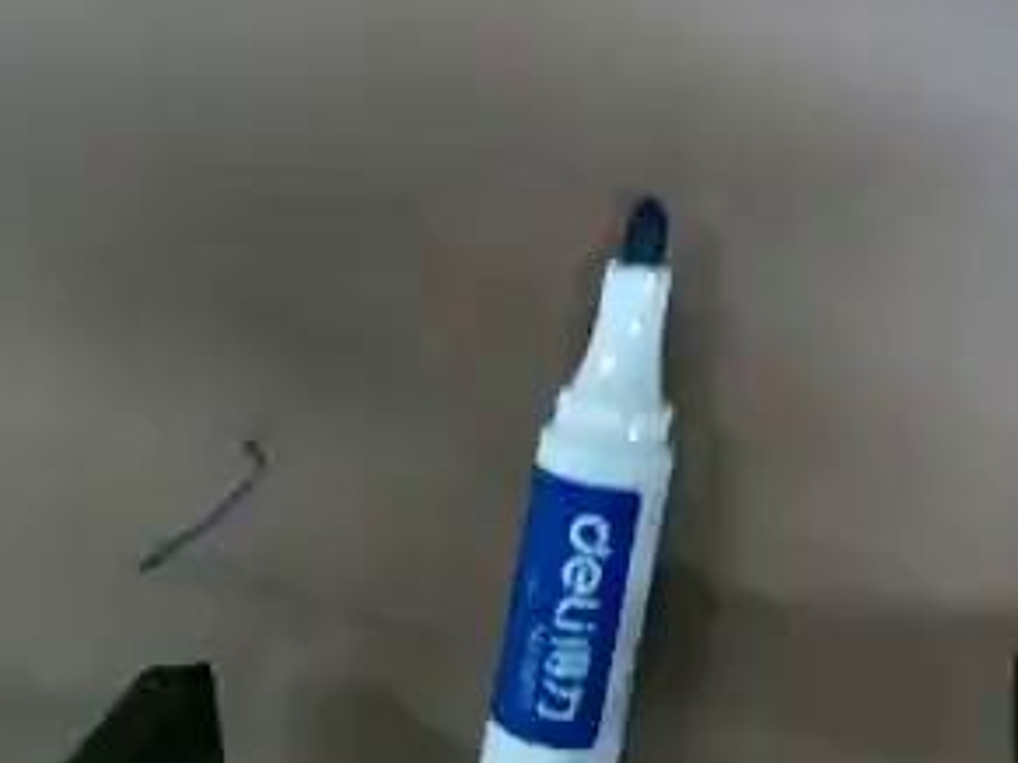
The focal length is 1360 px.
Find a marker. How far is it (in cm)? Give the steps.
Pixel: (575, 589)
Endpoints: (505, 607), (642, 632)
Size in pixels = √((642 - 505)² + (632 - 607)²) = 139 px
Physical size ≈ 1.5 cm
Depth = focal length × physical size / size in pixels = 1360 × 1.5 / 139 = 14.7 cm
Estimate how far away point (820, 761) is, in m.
0.153
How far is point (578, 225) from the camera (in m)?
0.154
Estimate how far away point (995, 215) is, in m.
0.152
